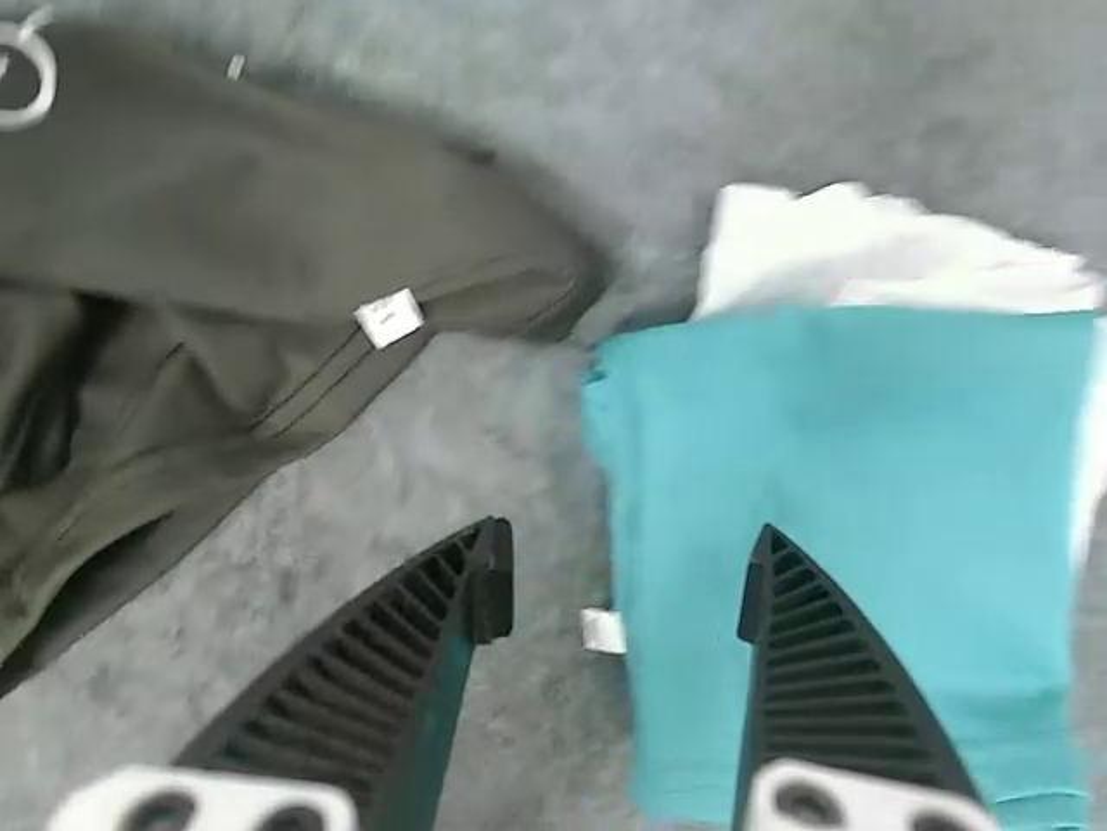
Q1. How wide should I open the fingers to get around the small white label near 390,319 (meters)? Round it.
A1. Looks like 0.02 meters.

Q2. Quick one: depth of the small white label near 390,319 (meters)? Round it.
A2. Roughly 0.24 meters.

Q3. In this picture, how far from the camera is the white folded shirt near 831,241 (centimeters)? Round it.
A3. It's roughly 25 centimeters from the lens.

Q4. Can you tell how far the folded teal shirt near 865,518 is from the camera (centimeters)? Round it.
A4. Roughly 24 centimeters.

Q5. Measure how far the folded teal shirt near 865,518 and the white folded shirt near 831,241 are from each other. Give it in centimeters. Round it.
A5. Around 9 centimeters, point to point.

